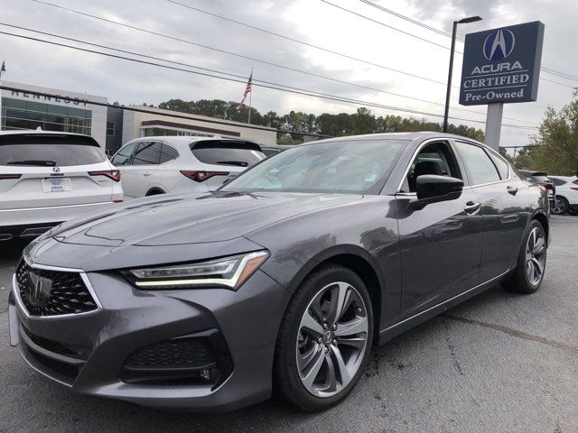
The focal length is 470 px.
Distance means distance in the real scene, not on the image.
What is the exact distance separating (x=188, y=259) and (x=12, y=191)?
13.8 ft

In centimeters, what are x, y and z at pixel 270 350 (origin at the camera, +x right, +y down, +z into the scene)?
(-8, 59, 209)

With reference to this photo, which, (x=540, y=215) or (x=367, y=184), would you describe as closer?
(x=367, y=184)

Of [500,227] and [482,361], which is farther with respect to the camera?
[500,227]

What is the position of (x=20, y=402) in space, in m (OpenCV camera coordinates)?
(-1.42, 0.98, 2.50)

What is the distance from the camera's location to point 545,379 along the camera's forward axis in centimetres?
293

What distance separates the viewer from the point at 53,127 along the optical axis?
5053 cm

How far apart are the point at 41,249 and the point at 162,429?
1.09 m

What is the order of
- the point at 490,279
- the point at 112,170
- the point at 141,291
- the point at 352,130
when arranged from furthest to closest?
the point at 352,130 → the point at 112,170 → the point at 490,279 → the point at 141,291

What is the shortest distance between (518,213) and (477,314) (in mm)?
992

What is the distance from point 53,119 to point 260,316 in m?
55.9

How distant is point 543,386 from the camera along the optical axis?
9.30 feet

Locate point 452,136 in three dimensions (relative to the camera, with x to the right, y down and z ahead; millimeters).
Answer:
(1353, -664, 3939)

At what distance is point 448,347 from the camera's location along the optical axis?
3363 millimetres

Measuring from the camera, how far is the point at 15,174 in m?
5.24

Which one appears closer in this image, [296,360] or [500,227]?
[296,360]

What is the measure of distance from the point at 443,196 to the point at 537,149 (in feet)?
115

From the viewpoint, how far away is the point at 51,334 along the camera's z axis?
2.05m

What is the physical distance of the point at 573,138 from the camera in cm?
2967

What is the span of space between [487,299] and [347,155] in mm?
2217

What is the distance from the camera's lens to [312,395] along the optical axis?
91.5 inches

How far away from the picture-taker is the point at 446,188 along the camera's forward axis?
2.97m

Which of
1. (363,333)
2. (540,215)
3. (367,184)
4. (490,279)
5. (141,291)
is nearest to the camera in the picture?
(141,291)
